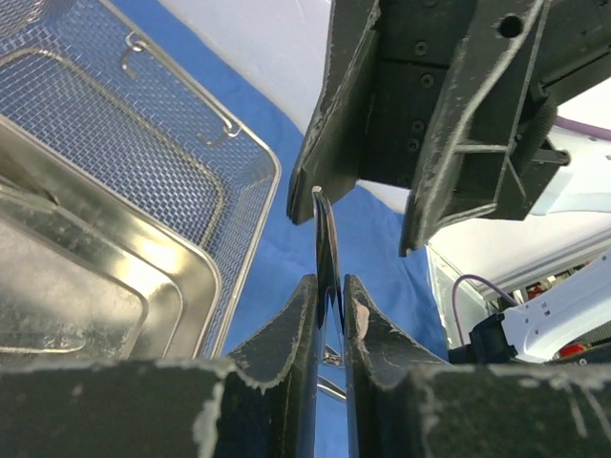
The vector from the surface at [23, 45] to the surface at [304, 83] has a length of 36.8 centimetres.
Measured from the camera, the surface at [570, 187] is 28.2 centimetres away.
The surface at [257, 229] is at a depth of 37.1 centimetres.
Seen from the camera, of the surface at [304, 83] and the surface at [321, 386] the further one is the surface at [304, 83].
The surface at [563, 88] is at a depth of 23.2 centimetres.
